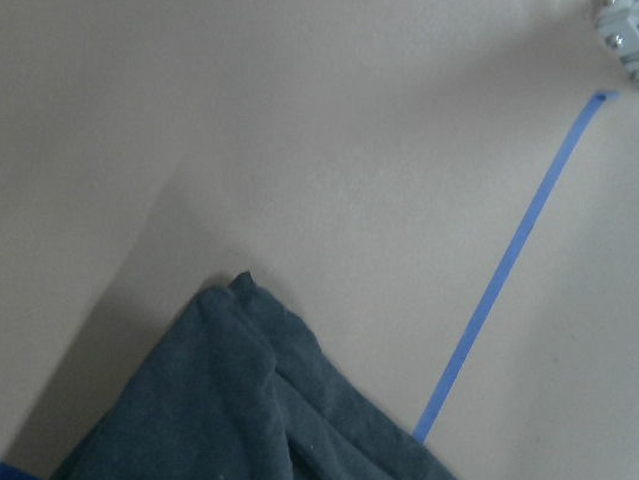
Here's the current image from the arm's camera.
<question>Find the distance between the spot at [279, 116] and the camera. Answer in mm. No need to be exact. Format: JSON</question>
<answer>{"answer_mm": 259}</answer>
<question>Tell me the distance between the camera and the spot at [238, 164]. Answer in mm. No need to be exact. Format: JSON</question>
<answer>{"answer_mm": 251}</answer>
<question>How far does the spot at [158, 473] lie from the point of view of this shot in mm? No need to be exact. Format: JSON</question>
<answer>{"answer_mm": 230}</answer>
